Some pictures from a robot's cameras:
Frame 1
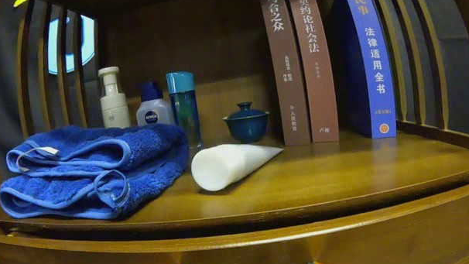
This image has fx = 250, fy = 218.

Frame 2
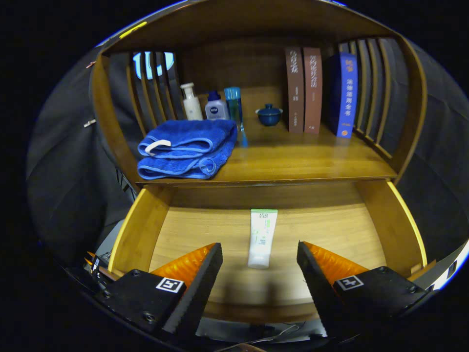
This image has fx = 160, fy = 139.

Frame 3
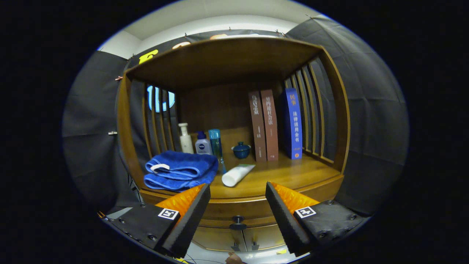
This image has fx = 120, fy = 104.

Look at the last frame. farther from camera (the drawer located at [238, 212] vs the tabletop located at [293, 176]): tabletop
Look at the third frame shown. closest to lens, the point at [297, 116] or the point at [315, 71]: point at [297, 116]
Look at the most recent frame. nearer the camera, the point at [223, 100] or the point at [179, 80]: point at [179, 80]
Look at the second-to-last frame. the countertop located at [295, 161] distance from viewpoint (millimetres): 270
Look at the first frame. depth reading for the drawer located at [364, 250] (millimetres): 117
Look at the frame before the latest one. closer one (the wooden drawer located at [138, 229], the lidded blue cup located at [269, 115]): wooden drawer
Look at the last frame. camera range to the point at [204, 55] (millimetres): 227
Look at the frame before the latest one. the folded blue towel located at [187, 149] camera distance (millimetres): 275
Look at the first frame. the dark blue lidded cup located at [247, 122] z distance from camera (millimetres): 373
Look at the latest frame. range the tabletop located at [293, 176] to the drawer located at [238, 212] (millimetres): 166
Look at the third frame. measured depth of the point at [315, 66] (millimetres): 636
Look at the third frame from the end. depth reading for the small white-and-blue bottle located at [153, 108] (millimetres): 393
